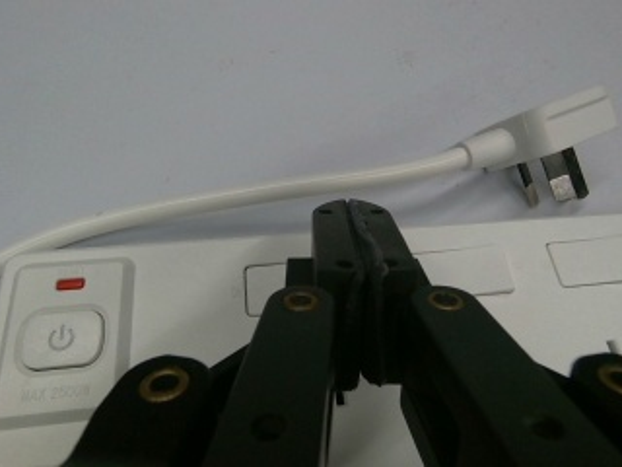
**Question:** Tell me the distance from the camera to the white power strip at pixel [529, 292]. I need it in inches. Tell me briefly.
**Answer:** Roughly 4.5 inches from the viewpoint.

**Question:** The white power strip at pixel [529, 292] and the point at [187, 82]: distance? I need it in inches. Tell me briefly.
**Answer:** ~5.8 inches

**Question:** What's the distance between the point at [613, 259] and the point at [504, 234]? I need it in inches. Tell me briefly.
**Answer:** 1.3 inches or so.

